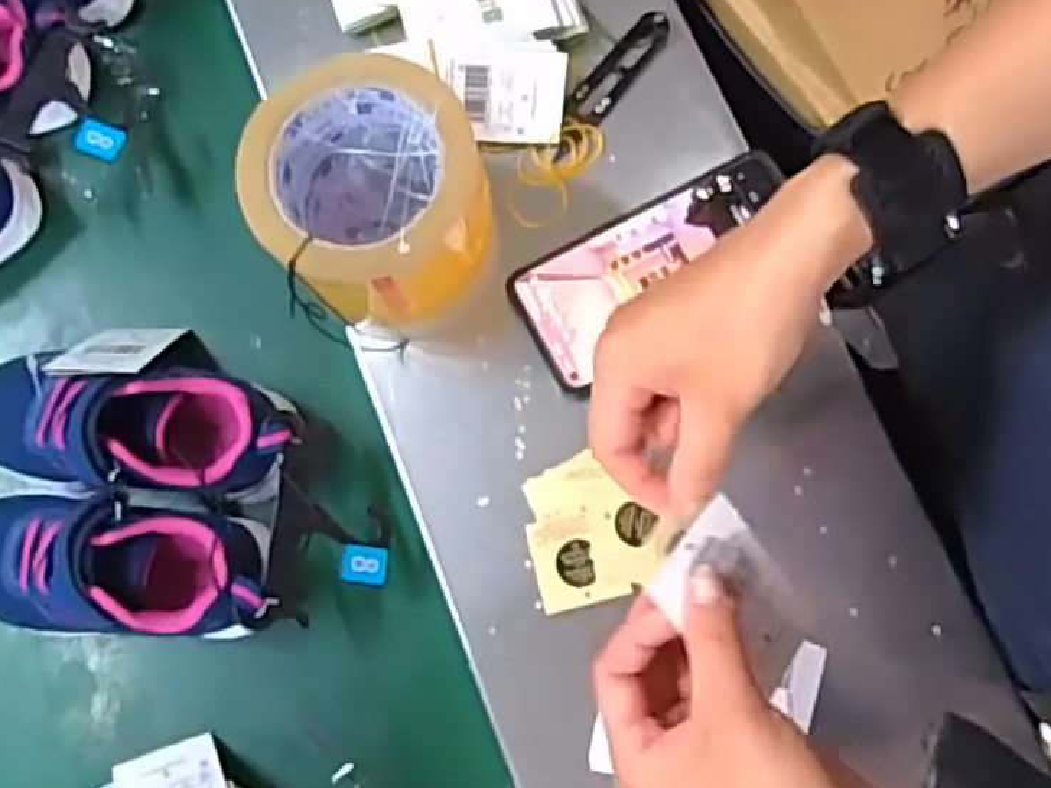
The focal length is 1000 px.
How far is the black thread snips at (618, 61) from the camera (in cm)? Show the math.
Edge pixels: (662, 12), (574, 122)
True size ≈ 7.8 cm
Apparent size = √((662 - 574)² + (122 - 12)²) = 141 px
Depth = focal length · true size / apparent size = 1000 · 7.8 / 141 = 55.3 cm
